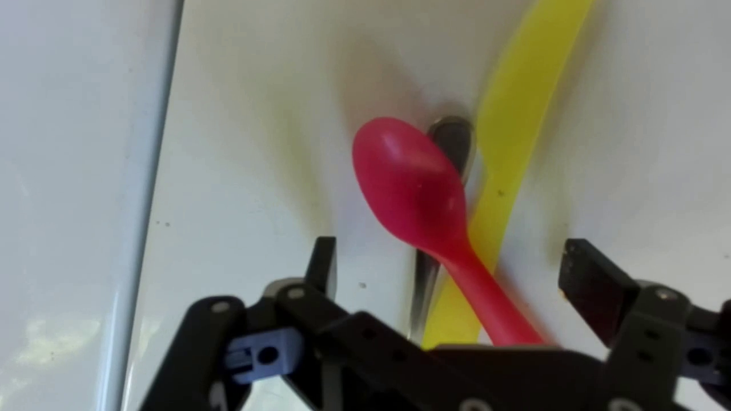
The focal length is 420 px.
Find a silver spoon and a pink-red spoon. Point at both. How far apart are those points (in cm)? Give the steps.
Silver spoon: pixel (454, 140), depth ≈ 15.4 cm
Pink-red spoon: pixel (411, 177), depth ≈ 14.7 cm
Difference across the image ≈ 2.2 cm
Depth difference = 15.4 − 14.7 = 0.7 cm
Distance = √(difference across the image² + depth difference²) = √(2.2² + 0.7²) = 2.3 cm
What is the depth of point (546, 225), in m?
0.16
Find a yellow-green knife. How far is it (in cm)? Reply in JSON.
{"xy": [513, 115], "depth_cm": 15.3}
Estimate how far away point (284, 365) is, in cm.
11.6
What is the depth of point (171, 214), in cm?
16.4
